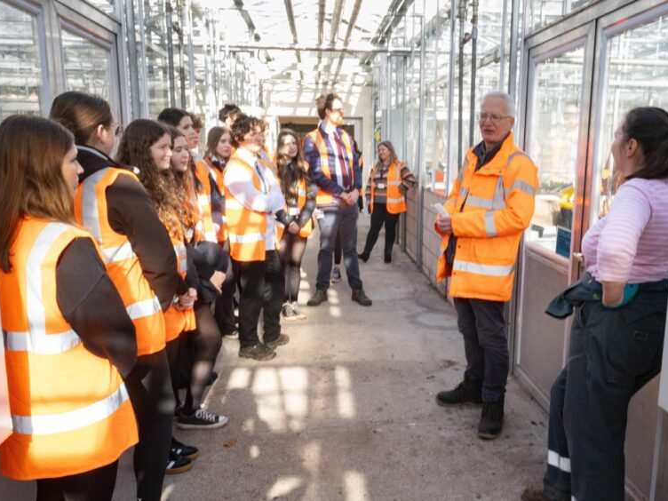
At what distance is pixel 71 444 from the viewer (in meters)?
1.44

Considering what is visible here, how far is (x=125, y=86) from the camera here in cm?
363

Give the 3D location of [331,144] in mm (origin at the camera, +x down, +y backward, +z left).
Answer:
(-977, -5156, 21)

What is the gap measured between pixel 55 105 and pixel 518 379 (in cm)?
304

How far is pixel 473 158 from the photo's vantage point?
9.49 ft

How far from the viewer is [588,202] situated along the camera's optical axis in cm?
276

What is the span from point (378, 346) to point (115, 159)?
264 centimetres

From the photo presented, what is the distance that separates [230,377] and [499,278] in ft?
6.25

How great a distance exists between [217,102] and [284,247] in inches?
159

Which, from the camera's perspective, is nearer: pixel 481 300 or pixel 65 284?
pixel 65 284

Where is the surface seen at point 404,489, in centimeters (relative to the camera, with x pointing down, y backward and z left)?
(106, -249, -31)

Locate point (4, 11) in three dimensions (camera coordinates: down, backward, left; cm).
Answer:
(-98, -228, 135)

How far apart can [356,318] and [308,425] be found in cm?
201

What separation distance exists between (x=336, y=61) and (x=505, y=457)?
1142cm

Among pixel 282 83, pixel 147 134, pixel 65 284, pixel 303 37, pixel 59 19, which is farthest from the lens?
pixel 282 83

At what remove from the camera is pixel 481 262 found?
110 inches

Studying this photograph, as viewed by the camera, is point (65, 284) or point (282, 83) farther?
point (282, 83)

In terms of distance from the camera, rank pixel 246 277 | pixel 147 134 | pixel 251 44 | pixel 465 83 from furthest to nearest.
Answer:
pixel 251 44 > pixel 465 83 > pixel 246 277 > pixel 147 134

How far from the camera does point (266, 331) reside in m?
4.30

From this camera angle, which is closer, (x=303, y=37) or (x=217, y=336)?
(x=217, y=336)

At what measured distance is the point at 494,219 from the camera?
2.68m

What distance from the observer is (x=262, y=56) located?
1278 cm

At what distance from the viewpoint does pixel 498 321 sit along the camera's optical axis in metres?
2.87
